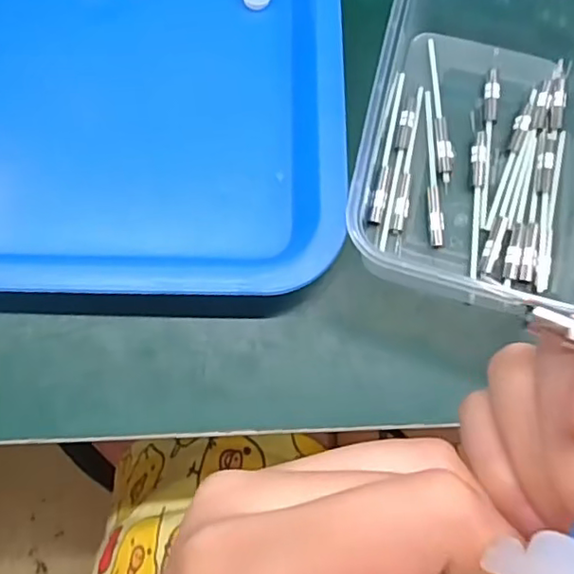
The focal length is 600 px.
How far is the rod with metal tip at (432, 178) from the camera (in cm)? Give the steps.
Edges: (428, 90), (437, 249)
Actual span ≈ 7.4 cm
Span in the image = √((437 - 428)² + (249 - 90)²) = 159 px
Distance = focal length × actual span / span in the image = 600 × 7.4 / 159 = 27.9 cm
